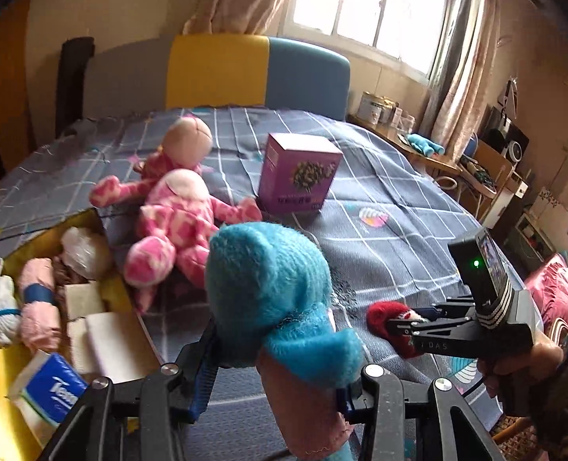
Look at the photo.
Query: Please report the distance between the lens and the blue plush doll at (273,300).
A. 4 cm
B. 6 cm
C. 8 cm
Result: C.
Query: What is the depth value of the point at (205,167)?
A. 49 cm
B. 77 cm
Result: A.
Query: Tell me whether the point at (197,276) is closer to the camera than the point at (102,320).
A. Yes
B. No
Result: B.
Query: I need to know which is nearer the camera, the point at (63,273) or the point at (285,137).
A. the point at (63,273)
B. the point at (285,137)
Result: A.
